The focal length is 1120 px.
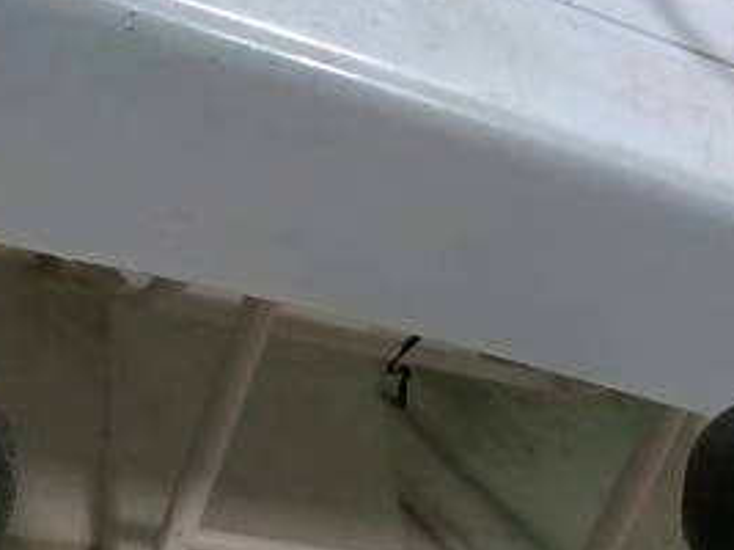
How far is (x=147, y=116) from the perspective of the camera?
0.155 m

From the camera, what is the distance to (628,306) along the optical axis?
0.190 meters

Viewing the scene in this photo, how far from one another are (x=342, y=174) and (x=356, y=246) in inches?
0.53

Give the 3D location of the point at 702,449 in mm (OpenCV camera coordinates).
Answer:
(30, 16, 102)

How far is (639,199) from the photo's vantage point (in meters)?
0.177

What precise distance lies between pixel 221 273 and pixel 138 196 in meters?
0.019

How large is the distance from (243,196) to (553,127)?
0.153 ft

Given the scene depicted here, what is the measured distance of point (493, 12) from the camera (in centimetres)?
18.0

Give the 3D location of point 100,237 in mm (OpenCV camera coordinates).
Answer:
(-40, -5, 166)

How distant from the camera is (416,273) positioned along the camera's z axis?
180mm

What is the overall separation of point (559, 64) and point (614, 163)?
18mm

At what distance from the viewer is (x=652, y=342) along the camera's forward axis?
0.196m

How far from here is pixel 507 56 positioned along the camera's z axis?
0.567 feet

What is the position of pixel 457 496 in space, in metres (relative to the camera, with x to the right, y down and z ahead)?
(0.085, 0.215, 1.077)

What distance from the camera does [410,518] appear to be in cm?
103.5

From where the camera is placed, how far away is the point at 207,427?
75.4 centimetres

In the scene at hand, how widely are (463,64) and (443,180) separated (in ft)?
0.055
